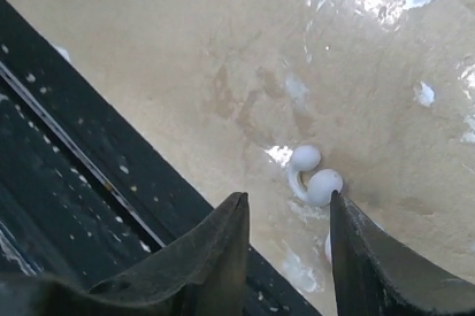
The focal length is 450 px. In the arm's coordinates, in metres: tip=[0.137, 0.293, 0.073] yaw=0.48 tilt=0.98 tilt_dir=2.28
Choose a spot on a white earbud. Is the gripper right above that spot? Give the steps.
White earbud: pixel (324, 182)
Spot straight below the gripper: (326, 196)
Error right in the picture ≈ 0.000 m
Error up in the picture ≈ 0.006 m
Picture right, in the arm's axes = (cos(yaw), sin(yaw)) = (cos(0.48), sin(0.48)) = (0.887, 0.462)
Picture up, in the arm's axes = (-sin(yaw), cos(yaw)) = (-0.462, 0.887)
Move = error right × picture right + error up × picture up = 0.000 × (0.887, 0.462) + 0.006 × (-0.462, 0.887) = (-0.003, 0.005) m
Target = tip + move = (0.137, 0.293) + (-0.003, 0.005) = (0.134, 0.298) m
Length of the move = √((-0.003)² + 0.005²) = 0.006 m
Lined up (within 0.02 m)? 0.006 < 0.02, so yes
